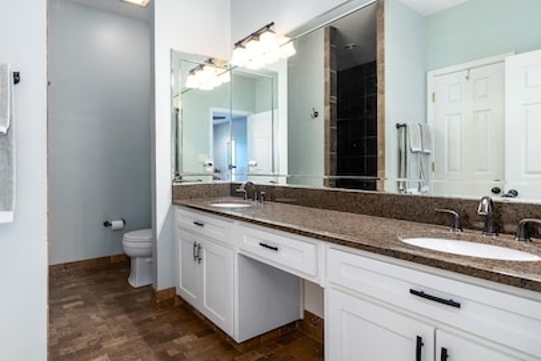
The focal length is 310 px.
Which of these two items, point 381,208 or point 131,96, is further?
point 131,96

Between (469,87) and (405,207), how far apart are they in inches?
23.8

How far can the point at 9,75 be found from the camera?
3.97ft

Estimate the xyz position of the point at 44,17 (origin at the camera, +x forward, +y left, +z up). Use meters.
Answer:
(1.36, 1.11, 0.80)

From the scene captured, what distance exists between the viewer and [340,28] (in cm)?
196

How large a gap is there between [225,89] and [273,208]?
4.16ft

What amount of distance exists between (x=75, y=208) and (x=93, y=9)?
6.87ft

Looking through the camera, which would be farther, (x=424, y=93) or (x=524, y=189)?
(x=424, y=93)

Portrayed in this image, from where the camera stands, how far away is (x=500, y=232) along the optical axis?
136 cm

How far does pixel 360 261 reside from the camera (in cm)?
119

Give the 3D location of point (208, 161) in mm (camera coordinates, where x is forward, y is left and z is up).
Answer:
(2741, 575, 173)

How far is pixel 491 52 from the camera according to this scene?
1.41 metres

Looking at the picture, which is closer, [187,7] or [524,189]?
[524,189]

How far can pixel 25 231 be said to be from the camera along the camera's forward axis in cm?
135

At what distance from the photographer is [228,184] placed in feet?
9.24

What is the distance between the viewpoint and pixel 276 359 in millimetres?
1860

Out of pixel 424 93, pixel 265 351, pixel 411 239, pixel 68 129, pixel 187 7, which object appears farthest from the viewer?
pixel 68 129

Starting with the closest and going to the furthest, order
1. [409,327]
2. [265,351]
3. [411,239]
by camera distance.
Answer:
[409,327]
[411,239]
[265,351]

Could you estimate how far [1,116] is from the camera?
118 centimetres

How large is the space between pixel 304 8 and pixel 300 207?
1.38 meters

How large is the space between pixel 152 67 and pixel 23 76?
43.9 inches

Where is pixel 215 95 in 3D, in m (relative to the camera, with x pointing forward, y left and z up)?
(2.72, 0.51, 0.77)

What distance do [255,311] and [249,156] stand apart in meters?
1.27
